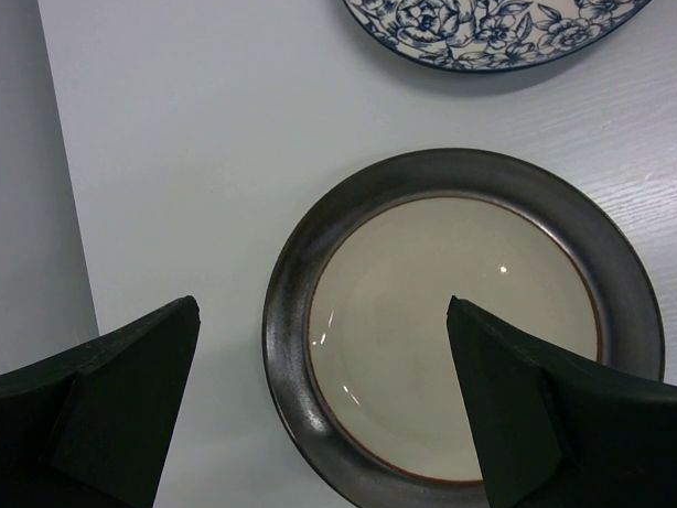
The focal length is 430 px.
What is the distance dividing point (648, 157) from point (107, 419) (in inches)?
11.38

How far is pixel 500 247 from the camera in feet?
0.835

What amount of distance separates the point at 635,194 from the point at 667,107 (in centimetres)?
5.2

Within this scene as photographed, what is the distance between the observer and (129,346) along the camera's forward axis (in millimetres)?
101

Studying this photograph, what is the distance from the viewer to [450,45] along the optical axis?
0.271 meters

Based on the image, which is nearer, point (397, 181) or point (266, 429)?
point (397, 181)

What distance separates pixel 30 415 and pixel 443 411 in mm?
230

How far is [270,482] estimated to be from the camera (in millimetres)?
295

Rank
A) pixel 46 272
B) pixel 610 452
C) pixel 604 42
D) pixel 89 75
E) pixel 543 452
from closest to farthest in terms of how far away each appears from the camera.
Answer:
pixel 610 452
pixel 543 452
pixel 604 42
pixel 89 75
pixel 46 272

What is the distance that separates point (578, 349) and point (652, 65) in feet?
0.558

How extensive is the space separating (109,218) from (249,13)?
19.5 centimetres

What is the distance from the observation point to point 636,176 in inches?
9.68

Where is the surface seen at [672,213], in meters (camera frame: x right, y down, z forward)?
(0.188, -0.023, 0.240)

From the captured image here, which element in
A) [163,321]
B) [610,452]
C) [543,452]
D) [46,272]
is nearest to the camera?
[610,452]

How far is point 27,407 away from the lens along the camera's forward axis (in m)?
0.069

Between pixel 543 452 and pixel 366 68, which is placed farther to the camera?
pixel 366 68

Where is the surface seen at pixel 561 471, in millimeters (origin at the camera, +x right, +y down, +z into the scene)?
(39, 38, 74)

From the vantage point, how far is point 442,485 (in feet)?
0.810

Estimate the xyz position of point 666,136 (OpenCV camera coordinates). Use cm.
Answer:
(18.7, -6.7, 24.3)

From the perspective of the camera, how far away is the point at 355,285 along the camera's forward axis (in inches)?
10.90

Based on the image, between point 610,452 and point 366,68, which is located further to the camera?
point 366,68

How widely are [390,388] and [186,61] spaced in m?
0.289

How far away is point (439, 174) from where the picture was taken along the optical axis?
25.4cm
